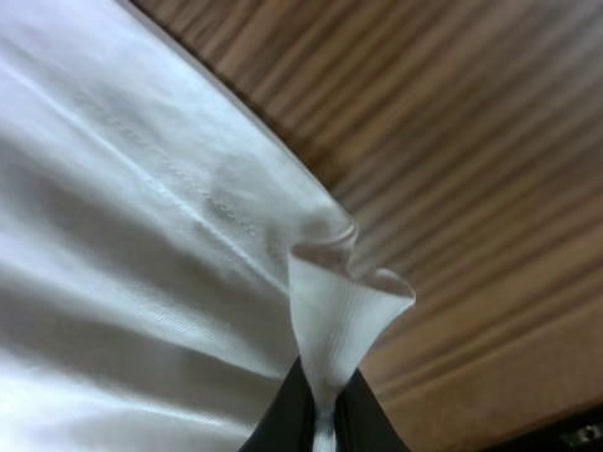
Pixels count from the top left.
What's the spatial distance between point 259,64 and point 553,333? In centimeters, please. Digits only. Answer: 14.3
depth of point 530,234
In centimeters, please. Digits only. Answer: 11.6
Is point 259,64 in front of point 543,383, as seen from the camera? Answer: Yes.
